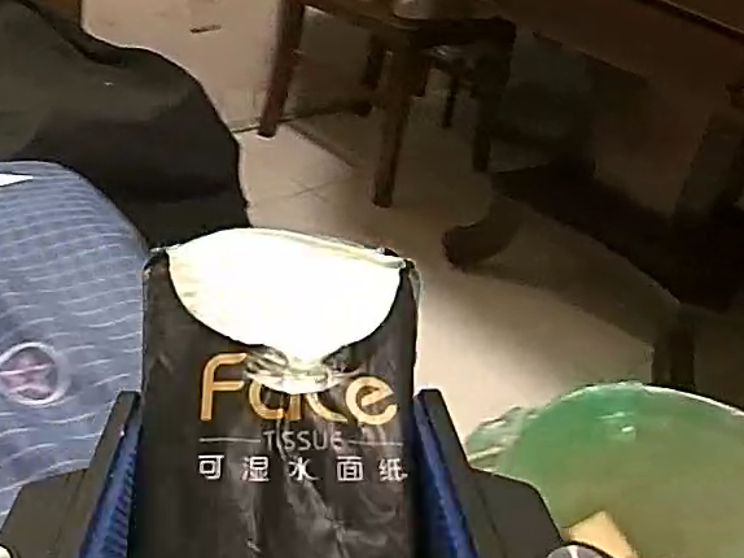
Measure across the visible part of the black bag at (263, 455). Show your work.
Real size ≈ 3.5 cm
Endpoints: (137, 450), (415, 463)
Apparent size = √((415 − 137)² + (463 − 450)²) = 278 px
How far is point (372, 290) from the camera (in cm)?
11.5
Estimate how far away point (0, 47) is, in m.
1.340
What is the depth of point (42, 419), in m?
0.357
